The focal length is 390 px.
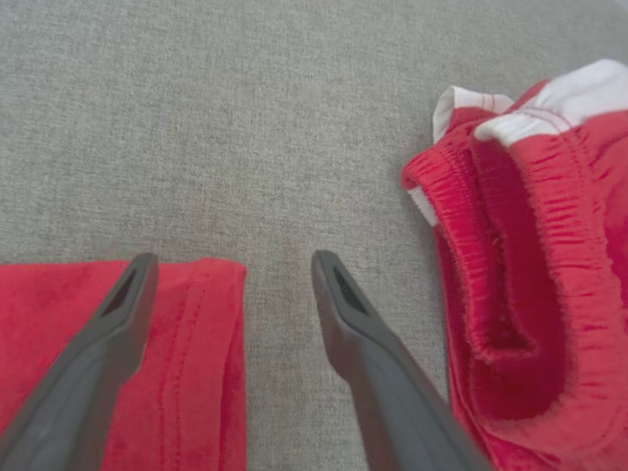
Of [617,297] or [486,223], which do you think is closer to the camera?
[617,297]

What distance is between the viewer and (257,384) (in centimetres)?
12.3

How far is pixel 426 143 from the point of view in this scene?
17.4cm

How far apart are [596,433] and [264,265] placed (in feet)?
0.33

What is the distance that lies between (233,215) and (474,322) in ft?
0.28

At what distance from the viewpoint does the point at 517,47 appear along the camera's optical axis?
0.22 metres

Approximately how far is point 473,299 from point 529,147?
4.8 cm

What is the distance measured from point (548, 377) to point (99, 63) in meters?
0.18

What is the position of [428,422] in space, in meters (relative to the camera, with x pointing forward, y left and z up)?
(0.065, -0.018, -0.030)

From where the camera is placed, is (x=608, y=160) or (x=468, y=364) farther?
(x=468, y=364)

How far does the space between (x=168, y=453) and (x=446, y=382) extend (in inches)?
3.93

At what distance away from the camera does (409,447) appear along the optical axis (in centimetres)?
6.3

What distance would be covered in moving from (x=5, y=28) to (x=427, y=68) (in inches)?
6.79

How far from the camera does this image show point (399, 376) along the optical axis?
0.07m

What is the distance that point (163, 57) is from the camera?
143 millimetres

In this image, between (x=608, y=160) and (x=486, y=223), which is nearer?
(x=608, y=160)

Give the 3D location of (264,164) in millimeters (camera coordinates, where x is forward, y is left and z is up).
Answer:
(145, 19, 26)

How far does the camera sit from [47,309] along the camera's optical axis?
0.11 m

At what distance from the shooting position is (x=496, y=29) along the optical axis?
0.22 meters

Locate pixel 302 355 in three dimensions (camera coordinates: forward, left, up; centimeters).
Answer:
(13.1, 0.4, -4.1)

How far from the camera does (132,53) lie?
0.14 m
